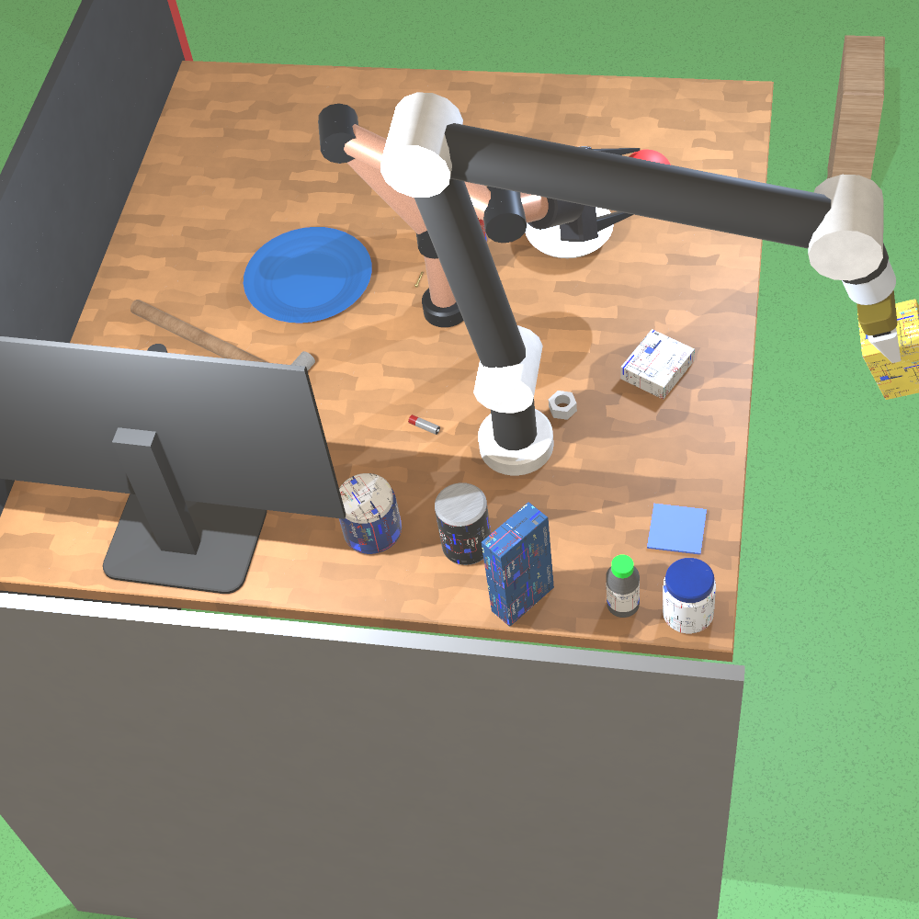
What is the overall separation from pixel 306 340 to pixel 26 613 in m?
0.791

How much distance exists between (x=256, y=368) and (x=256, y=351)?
0.610 meters

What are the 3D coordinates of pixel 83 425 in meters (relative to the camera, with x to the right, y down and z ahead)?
(-0.514, -0.047, 2.138)

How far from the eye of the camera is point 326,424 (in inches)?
96.51

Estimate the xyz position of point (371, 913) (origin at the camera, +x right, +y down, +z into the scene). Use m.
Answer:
(-0.147, 0.760, 2.622)

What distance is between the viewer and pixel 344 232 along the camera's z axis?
2.670 m

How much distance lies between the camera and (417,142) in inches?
73.04

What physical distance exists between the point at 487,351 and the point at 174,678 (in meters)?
0.612

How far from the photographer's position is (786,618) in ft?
10.175

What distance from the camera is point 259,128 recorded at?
9.433 ft

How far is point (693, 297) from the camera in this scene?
8.320 feet

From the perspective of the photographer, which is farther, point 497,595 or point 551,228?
point 551,228

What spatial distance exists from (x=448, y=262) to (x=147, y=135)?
106.0 centimetres

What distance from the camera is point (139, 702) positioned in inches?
82.20

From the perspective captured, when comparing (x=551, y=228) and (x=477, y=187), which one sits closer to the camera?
(x=477, y=187)

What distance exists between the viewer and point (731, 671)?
1.781 m

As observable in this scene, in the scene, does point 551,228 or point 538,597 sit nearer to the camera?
point 538,597
